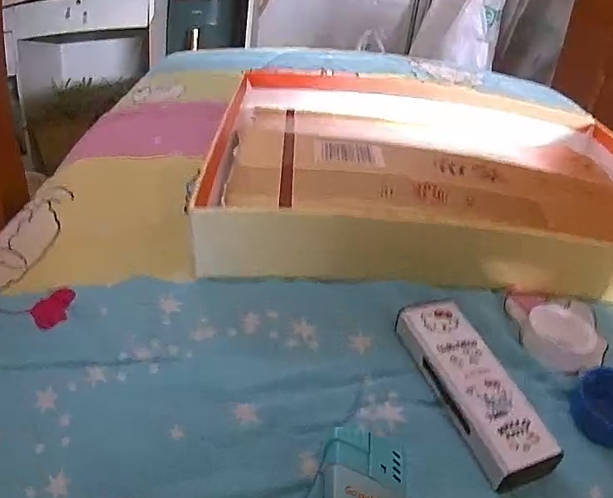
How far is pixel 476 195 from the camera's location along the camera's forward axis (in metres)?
0.288

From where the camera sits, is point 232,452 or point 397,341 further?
point 397,341

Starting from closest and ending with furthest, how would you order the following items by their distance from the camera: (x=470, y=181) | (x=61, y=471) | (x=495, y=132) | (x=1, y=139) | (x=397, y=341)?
1. (x=61, y=471)
2. (x=397, y=341)
3. (x=1, y=139)
4. (x=470, y=181)
5. (x=495, y=132)

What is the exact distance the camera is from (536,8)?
1.471 meters

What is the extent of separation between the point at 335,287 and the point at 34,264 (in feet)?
0.462

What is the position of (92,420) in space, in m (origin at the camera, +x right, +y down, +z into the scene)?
(-0.071, 0.051, 0.148)

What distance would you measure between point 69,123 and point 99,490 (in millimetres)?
1881

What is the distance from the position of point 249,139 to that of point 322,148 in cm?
5.0

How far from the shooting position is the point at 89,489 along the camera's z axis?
12.7 cm

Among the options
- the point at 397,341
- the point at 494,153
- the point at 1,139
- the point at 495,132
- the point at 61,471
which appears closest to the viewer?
the point at 61,471

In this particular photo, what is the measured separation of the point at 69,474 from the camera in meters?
0.130

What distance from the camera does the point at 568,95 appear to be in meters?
1.009

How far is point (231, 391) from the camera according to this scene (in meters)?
0.162

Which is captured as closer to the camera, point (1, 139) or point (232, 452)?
point (232, 452)

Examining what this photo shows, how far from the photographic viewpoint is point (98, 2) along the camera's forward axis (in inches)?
57.16

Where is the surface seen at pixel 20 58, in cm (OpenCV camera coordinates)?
(-102.4, -75.9, 155.0)

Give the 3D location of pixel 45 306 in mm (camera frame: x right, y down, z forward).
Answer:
(-110, 17, 194)

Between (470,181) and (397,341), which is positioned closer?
(397,341)

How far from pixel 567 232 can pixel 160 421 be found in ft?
0.782

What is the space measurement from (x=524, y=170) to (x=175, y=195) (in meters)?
0.228

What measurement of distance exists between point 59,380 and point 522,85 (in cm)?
67.4

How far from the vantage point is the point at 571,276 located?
0.214 m

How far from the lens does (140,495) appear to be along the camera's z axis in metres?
0.127
